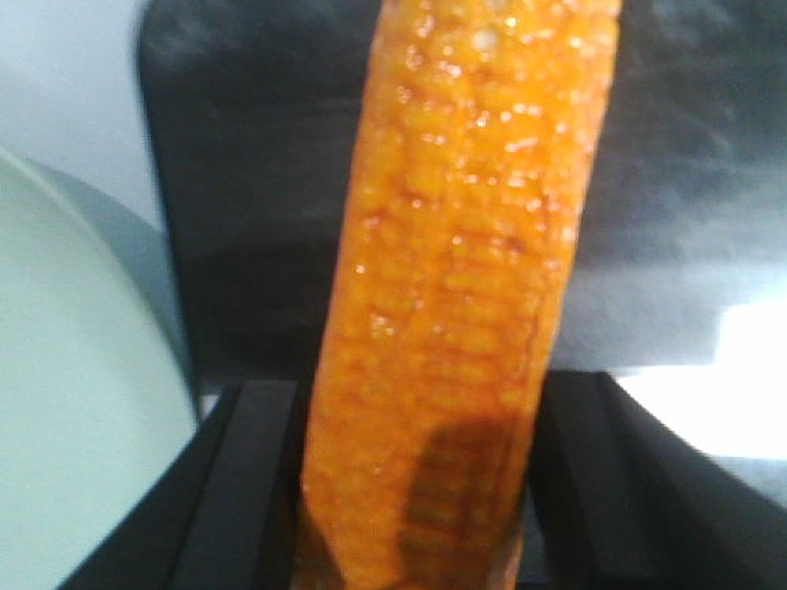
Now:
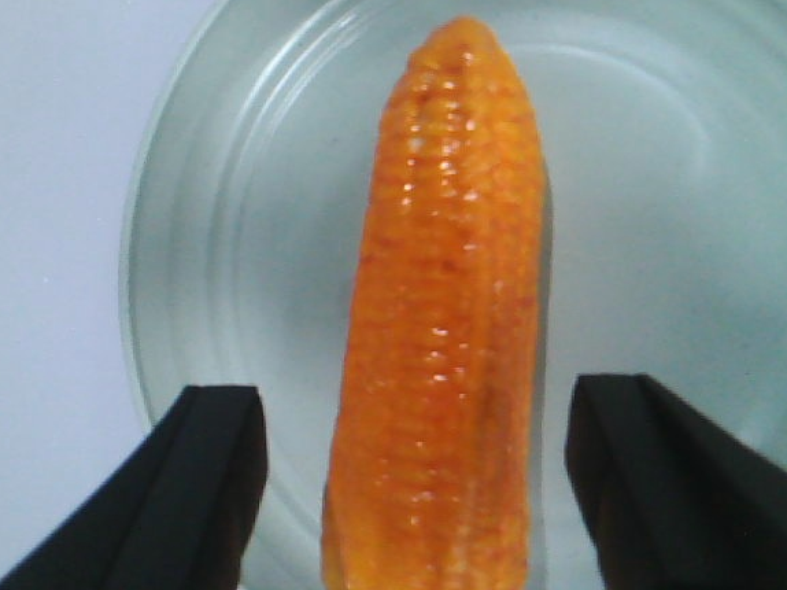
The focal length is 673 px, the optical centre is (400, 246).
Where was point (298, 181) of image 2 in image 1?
out of view
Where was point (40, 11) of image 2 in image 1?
out of view
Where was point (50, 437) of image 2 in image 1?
out of view
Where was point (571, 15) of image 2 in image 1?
out of view
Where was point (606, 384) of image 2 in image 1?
on the gripper
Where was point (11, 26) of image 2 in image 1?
out of view
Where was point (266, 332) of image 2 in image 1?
out of view
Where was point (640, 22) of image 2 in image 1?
out of view
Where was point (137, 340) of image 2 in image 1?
out of view
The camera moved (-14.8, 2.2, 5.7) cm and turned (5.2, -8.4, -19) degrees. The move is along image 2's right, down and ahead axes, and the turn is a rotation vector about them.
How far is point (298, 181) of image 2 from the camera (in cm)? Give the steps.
In image 1: out of view, so can't triangulate
Depth ≈ 18.5 cm
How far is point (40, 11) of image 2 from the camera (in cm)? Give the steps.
In image 1: out of view, so can't triangulate
Depth ≈ 23.0 cm
